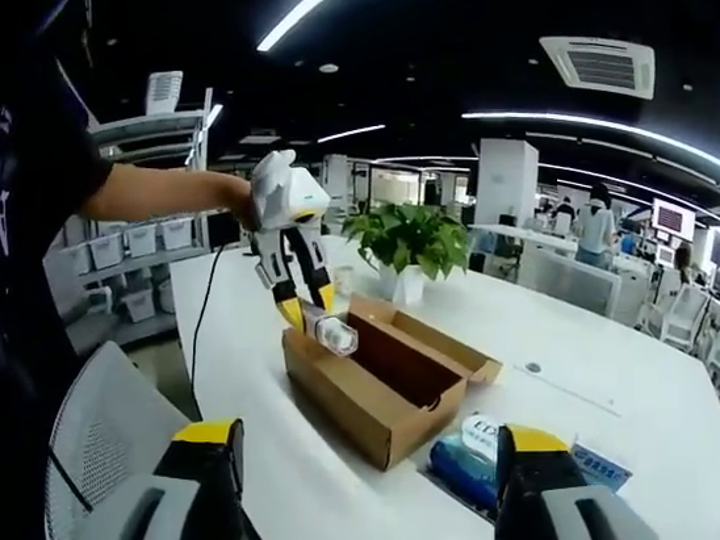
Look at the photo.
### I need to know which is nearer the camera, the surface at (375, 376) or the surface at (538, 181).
the surface at (375, 376)

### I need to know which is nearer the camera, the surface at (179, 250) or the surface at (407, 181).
the surface at (179, 250)

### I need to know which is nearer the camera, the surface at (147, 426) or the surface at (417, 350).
the surface at (147, 426)

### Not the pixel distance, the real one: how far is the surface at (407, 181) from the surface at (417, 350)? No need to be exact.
595 centimeters

